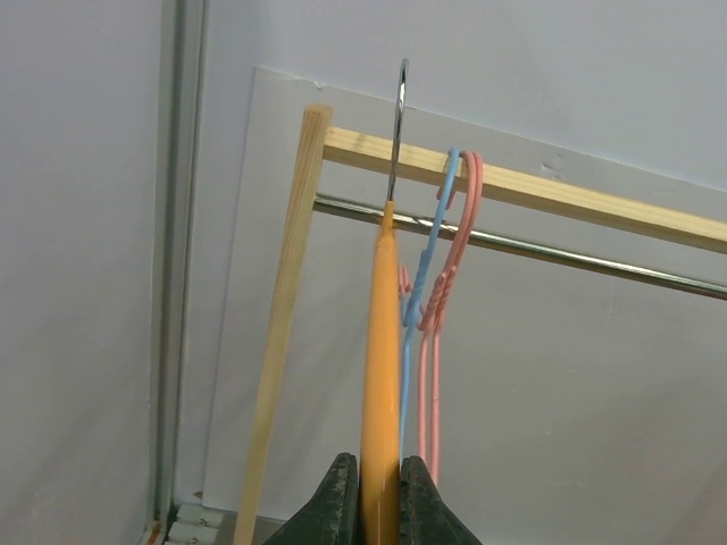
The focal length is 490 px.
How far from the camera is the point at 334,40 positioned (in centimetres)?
37.4

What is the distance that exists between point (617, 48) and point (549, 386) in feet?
1.022

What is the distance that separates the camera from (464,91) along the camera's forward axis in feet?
1.258

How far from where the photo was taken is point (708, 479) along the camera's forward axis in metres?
0.528

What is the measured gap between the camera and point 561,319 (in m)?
0.453

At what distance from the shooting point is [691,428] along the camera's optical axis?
497 mm

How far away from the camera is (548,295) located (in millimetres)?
444

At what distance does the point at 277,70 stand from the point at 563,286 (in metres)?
0.307

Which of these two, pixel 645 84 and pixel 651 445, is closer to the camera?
pixel 645 84

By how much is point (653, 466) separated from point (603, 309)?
22.0 centimetres

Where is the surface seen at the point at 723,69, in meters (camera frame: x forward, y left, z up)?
(0.362, -0.275, 0.155)

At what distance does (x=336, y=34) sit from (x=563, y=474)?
1.658 feet

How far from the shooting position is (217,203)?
42.9 cm

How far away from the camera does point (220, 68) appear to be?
1.272 ft

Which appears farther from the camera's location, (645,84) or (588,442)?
(588,442)

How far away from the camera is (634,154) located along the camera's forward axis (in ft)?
1.288

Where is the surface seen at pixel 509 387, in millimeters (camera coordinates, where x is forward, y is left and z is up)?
(492, -149, -117)

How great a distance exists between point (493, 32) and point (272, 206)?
224 millimetres

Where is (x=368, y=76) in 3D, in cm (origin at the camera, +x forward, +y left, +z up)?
(38.3, -0.4, 15.3)

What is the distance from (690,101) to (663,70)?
0.111 feet
